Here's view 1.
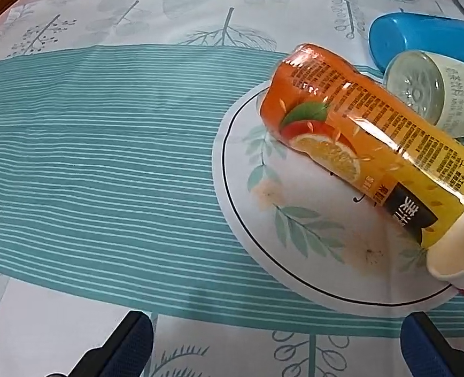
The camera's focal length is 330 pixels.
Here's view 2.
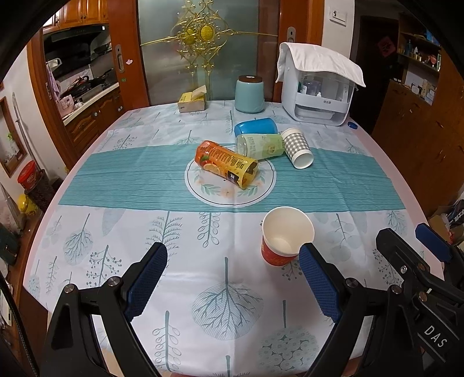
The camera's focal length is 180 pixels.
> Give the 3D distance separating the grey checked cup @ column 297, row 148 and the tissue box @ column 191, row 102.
17.9 in
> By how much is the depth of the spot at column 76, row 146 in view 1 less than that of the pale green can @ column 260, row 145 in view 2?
6.4 in
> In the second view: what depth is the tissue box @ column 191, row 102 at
23.8 in
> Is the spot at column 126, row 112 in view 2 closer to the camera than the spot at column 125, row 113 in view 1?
no
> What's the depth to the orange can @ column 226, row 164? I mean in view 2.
13.4 in
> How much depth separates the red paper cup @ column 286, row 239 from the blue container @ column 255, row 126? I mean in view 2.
7.3 in
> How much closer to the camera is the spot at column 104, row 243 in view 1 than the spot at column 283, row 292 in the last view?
2.1 in
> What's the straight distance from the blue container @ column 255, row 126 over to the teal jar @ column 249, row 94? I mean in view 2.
8.6 in
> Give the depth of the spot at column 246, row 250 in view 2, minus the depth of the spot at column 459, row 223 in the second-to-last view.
5.8 in
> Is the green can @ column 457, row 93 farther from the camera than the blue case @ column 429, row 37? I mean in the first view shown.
no
